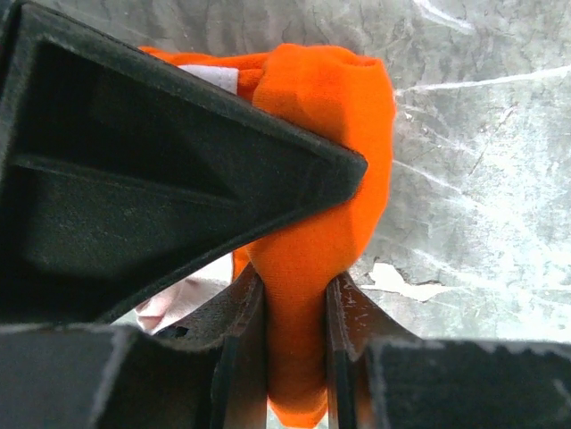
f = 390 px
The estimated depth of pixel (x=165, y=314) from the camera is 7.1 inches.
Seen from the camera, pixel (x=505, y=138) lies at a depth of 5.0 inches.
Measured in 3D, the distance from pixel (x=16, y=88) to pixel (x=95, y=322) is 2.1 inches.
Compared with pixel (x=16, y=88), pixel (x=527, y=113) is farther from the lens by 2.3 inches.
